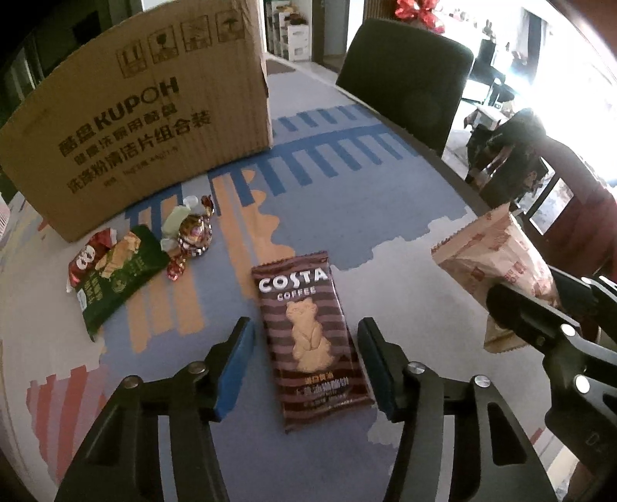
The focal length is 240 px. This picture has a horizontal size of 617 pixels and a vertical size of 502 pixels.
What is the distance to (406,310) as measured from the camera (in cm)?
12.8

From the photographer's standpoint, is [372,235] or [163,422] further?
[372,235]

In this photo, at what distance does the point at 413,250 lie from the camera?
147mm

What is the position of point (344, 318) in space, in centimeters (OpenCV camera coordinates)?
(2.0, 2.9, 12.1)

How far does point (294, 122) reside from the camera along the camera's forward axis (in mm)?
221

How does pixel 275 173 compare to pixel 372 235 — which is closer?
pixel 372 235

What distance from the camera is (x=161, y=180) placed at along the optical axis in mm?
163

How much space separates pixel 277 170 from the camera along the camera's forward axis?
18.2 centimetres

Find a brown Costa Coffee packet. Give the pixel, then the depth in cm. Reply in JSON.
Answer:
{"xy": [311, 340], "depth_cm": 11.2}

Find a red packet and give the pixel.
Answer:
(87, 259)

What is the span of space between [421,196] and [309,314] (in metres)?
0.132

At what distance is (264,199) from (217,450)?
0.165m

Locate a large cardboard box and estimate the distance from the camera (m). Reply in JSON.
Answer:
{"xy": [135, 116], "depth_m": 0.106}

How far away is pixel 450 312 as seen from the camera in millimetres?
126

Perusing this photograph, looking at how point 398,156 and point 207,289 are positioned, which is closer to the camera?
point 207,289

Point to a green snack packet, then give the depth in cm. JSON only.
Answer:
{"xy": [116, 278], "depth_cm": 12.5}

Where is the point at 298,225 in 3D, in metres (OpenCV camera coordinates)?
(-0.005, -0.024, 0.155)

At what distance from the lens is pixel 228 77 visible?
0.383ft

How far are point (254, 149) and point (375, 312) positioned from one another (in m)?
0.159

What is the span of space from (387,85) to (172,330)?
68.7cm

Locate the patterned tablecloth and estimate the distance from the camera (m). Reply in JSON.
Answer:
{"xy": [386, 239], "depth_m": 0.151}

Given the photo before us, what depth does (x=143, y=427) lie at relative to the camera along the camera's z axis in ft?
0.154
